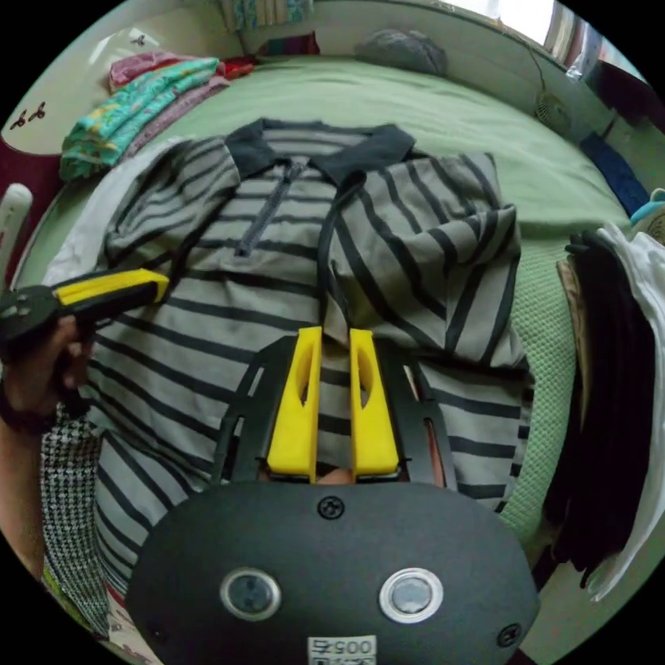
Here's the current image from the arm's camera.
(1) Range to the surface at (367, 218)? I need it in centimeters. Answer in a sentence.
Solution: From where the picture was taken, the surface at (367, 218) is about 16.6 centimeters away.
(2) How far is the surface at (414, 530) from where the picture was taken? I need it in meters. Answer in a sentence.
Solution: The estimated depth of the surface at (414, 530) from the camera is 0.037 meters.
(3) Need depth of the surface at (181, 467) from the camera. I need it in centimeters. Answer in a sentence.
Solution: The surface at (181, 467) appears at a camera distance of 14.3 centimeters.
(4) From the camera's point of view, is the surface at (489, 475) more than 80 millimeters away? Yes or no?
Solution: yes
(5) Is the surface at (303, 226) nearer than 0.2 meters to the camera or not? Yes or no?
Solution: yes
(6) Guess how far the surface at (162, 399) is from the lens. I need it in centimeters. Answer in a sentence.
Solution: Along the camera's viewing axis, the surface at (162, 399) is 14.9 centimeters out.
